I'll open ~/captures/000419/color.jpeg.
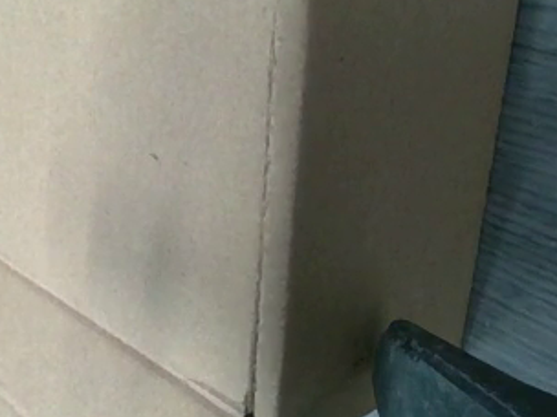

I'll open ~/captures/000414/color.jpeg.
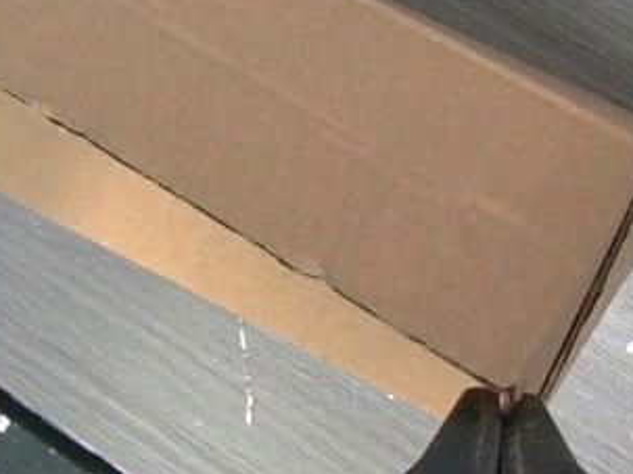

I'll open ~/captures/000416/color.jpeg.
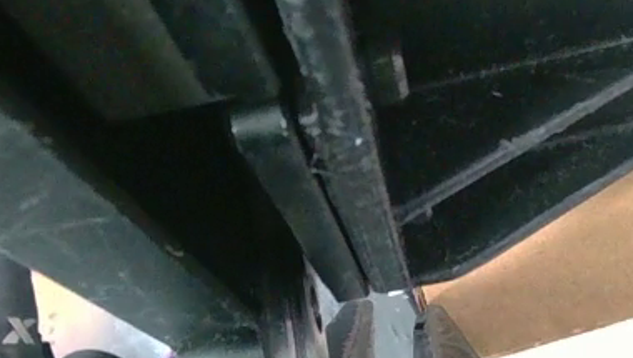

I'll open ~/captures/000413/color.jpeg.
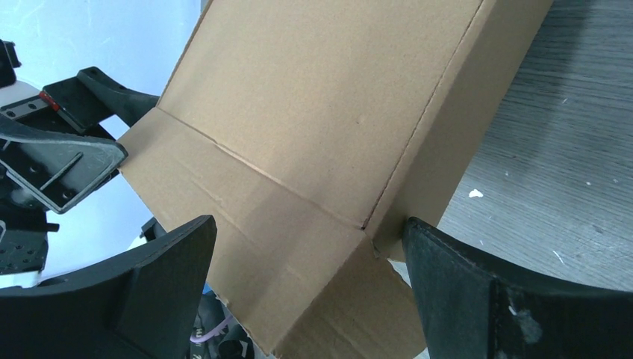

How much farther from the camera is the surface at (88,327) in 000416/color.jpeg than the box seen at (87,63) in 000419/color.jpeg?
14.4 inches
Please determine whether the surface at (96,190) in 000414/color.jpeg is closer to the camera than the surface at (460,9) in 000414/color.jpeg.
yes
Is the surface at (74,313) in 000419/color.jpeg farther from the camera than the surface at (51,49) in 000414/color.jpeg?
no
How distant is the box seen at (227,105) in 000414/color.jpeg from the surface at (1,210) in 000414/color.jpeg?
11.1 inches
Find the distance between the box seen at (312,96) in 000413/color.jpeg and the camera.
6.4 inches
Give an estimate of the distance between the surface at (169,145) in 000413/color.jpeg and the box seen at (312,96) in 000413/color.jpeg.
5.0 inches
